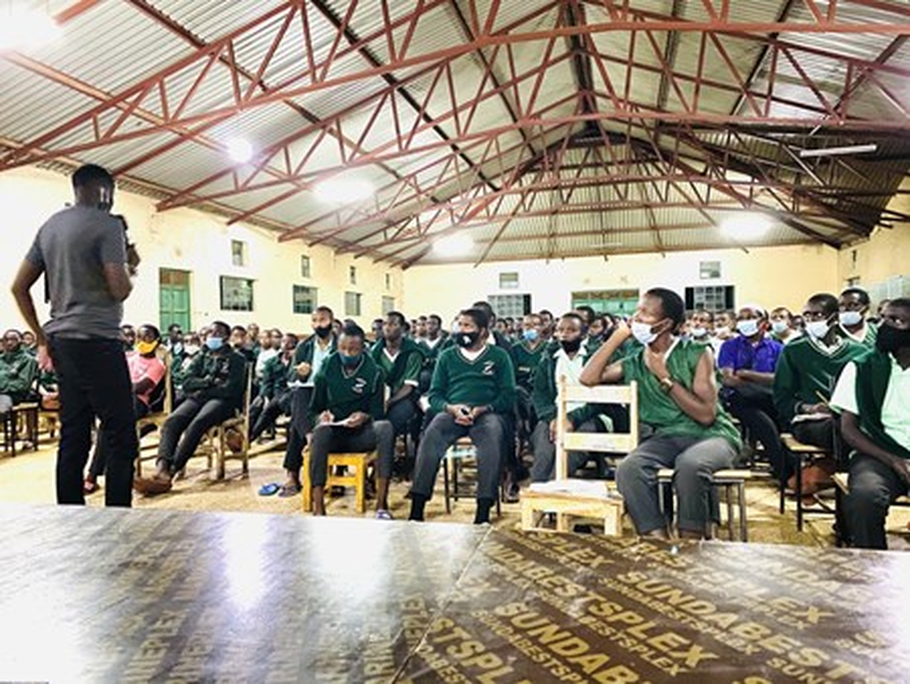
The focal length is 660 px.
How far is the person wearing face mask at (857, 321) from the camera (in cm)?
402.7
